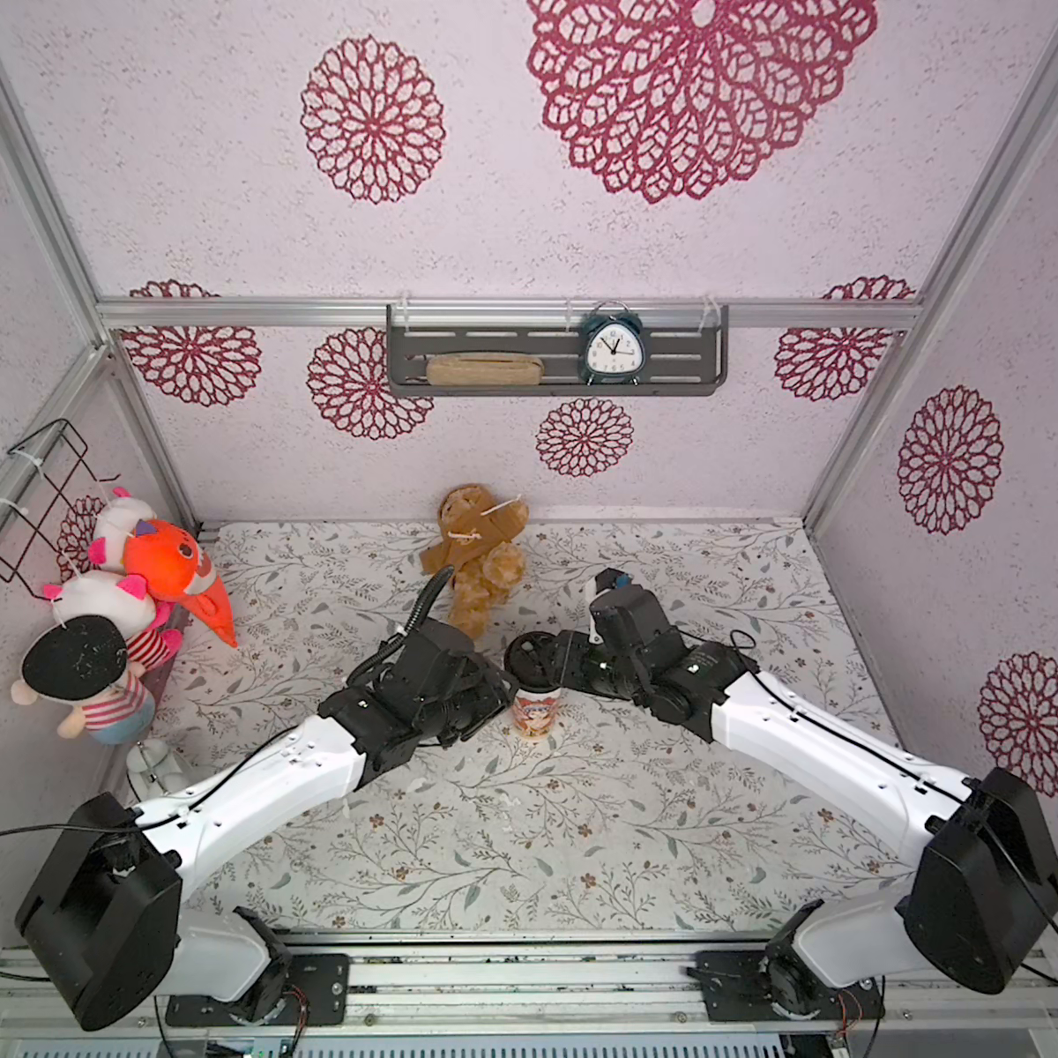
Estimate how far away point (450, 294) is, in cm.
94.1
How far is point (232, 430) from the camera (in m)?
1.117
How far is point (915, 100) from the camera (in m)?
0.770
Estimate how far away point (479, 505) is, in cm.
113.0
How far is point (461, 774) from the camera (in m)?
0.930
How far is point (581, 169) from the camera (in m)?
0.821
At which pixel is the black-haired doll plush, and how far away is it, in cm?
(85, 661), 78.0 cm
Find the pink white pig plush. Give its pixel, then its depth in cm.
(105, 590), 85.8 cm
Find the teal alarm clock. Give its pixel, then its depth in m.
(613, 343), 0.915 m
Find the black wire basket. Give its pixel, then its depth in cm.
(24, 543), 76.6 cm
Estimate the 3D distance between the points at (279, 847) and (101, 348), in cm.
74.9
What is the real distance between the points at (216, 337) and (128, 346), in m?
0.136
